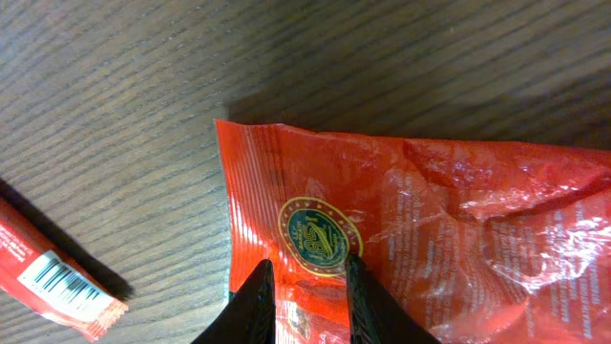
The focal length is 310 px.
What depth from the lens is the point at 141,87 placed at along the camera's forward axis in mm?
110

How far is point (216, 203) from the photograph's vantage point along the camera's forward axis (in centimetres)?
11.8

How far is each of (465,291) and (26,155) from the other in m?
0.170

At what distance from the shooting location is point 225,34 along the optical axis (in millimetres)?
102

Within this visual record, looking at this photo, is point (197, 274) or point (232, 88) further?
point (197, 274)

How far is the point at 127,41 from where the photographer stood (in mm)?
107

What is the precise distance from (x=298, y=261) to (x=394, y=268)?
31mm

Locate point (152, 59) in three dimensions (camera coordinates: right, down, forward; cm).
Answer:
(-5.2, -3.9, 10.7)

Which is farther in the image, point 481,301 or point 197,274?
point 197,274

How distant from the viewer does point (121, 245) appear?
0.422 feet

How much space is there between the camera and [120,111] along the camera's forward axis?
0.114m

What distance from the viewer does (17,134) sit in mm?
122

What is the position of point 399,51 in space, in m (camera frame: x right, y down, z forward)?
(0.030, -0.037, 0.096)

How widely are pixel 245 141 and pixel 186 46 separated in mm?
38

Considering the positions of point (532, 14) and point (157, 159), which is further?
point (157, 159)

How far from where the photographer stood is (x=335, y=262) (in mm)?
99

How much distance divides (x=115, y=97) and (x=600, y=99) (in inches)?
6.25
